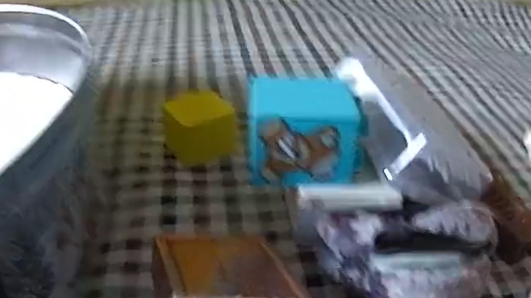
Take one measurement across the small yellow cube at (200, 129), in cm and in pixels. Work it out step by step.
Actual size ≈ 3.9 cm
Edge pixels: (194, 89), (207, 164)
Size in pixels = √((207 - 194)² + (164 - 89)²) = 76 px
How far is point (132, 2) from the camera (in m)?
0.432
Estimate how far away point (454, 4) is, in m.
0.479
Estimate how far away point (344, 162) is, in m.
0.164
